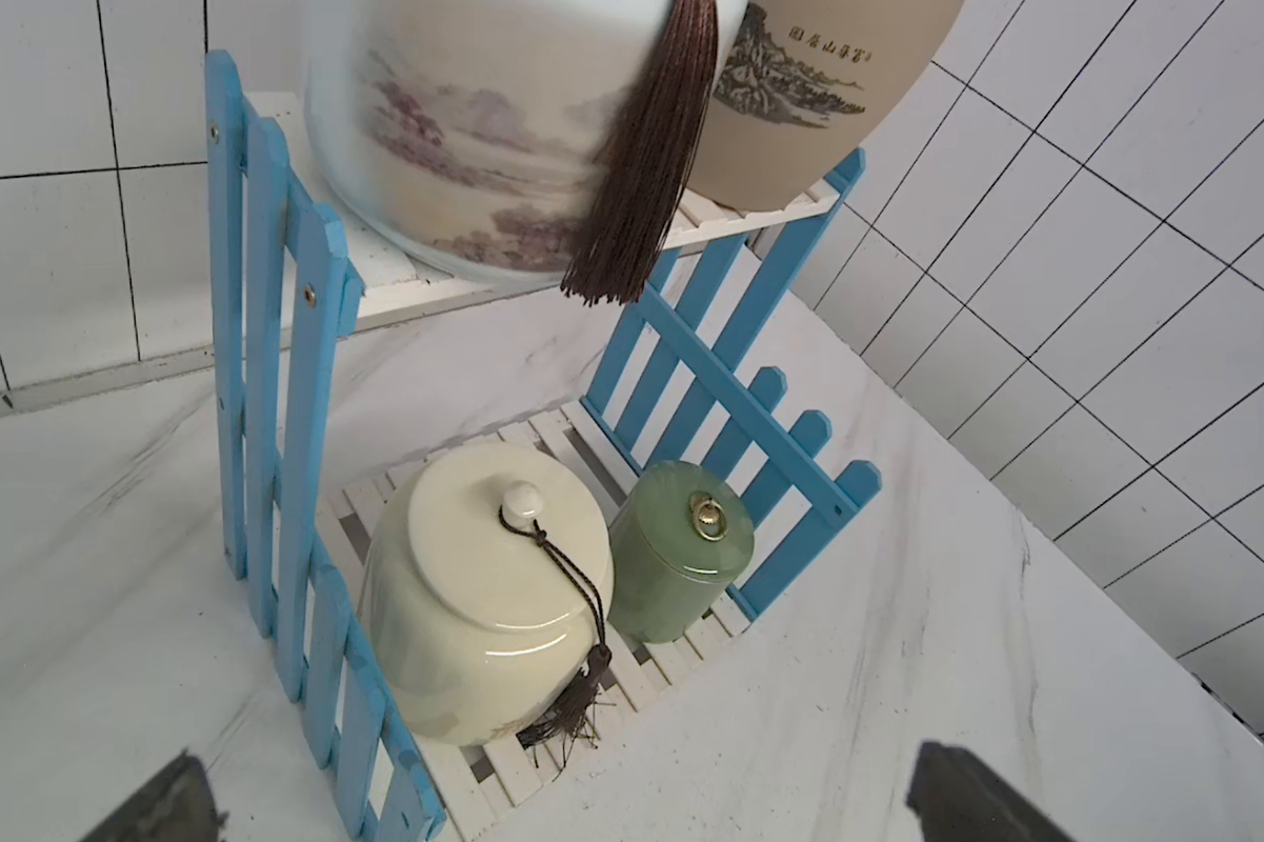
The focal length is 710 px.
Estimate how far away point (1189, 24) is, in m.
0.572
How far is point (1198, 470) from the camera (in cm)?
64.1
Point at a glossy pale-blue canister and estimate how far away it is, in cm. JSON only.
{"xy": [494, 20], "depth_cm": 16.1}
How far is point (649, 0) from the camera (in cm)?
16.4
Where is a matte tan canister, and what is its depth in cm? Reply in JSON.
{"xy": [820, 73], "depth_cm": 26.1}
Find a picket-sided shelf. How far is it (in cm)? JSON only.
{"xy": [273, 294], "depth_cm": 24.3}
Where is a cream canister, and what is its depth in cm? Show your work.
Location: (483, 609)
Endpoints: (433, 458), (542, 711)
Apparent size = √((542 − 433)² + (711 − 458)²) = 275 px
Actual size ≈ 12.6 cm
Depth = focal length × actual size / apparent size = 710 × 12.6 / 275 = 32.5 cm
